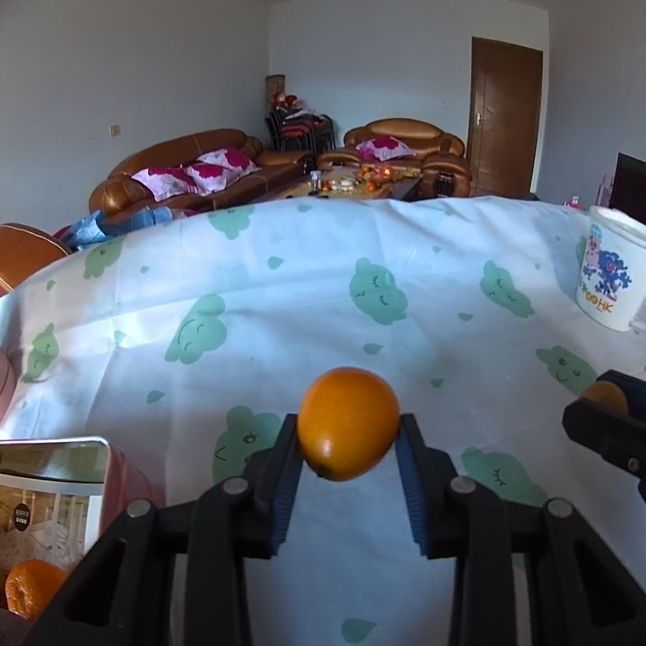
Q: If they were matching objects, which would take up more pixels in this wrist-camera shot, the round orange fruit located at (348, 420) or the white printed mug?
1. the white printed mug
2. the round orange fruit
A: 2.
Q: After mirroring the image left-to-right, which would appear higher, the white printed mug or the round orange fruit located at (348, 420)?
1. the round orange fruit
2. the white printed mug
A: 2.
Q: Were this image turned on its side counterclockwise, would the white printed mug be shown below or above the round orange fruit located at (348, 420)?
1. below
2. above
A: 2.
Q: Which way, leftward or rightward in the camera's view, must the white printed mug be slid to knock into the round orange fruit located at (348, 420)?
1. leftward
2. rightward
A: 1.
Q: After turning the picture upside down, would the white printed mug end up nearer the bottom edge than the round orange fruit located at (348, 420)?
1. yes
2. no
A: 1.
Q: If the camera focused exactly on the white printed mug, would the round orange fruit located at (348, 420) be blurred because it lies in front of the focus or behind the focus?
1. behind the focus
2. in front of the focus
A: 2.
